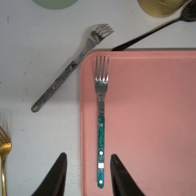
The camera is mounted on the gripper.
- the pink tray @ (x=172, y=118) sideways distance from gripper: right 15.7 cm
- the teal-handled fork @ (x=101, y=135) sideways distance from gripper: right 2.2 cm
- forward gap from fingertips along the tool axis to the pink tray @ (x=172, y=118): 10.4 cm
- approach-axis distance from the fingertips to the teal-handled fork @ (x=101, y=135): 8.2 cm
